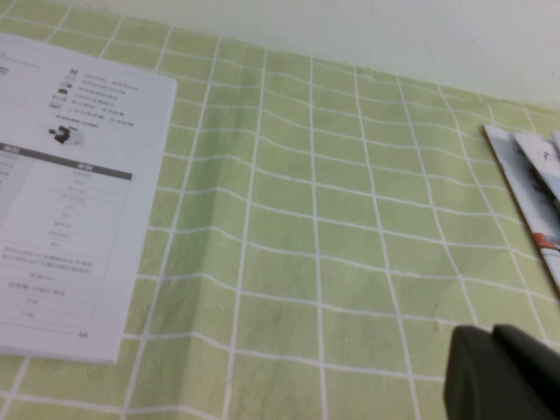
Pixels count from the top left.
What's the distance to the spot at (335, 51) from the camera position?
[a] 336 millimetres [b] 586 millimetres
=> [b] 586 millimetres
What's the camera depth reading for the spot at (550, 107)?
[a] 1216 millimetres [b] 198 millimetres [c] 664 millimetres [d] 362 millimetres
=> [c] 664 millimetres
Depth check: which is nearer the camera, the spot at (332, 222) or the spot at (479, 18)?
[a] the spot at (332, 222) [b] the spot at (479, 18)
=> [a] the spot at (332, 222)
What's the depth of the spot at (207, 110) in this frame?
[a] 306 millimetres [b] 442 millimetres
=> [b] 442 millimetres
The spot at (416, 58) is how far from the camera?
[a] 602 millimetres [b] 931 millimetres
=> [a] 602 millimetres
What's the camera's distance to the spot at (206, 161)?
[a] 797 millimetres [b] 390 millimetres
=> [b] 390 millimetres
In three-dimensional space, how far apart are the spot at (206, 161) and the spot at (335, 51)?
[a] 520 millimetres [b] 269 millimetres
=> [b] 269 millimetres
